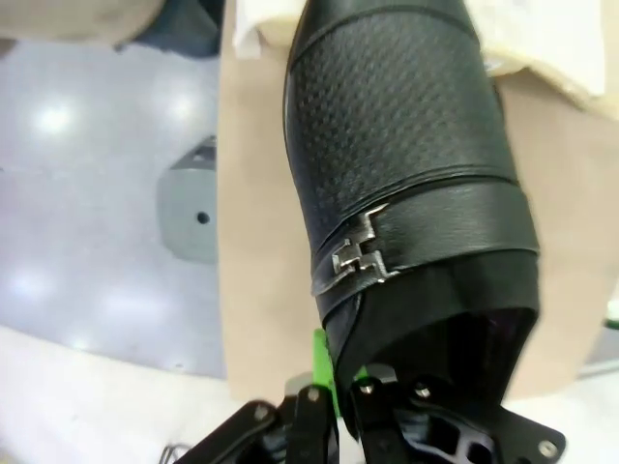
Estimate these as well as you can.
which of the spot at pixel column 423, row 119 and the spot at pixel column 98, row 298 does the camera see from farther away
I'd go with the spot at pixel column 98, row 298.
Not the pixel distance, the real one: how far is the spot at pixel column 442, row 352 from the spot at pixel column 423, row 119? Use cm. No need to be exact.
About 9 cm apart.
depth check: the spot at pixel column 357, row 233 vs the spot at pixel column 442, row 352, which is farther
The farther one is the spot at pixel column 442, row 352.
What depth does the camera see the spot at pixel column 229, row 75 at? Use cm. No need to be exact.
Maybe 33 cm.
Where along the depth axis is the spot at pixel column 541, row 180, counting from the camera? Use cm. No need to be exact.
Close to 36 cm.
